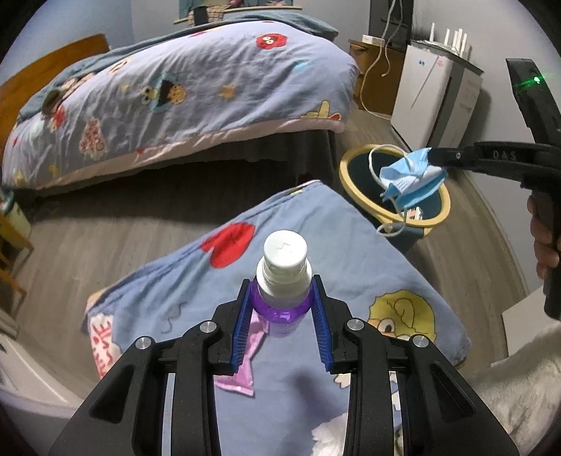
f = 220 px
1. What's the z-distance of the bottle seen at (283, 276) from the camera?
8.3 centimetres.
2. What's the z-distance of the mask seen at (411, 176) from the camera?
16.9 centimetres.
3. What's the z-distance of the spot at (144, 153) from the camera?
53.9 centimetres.
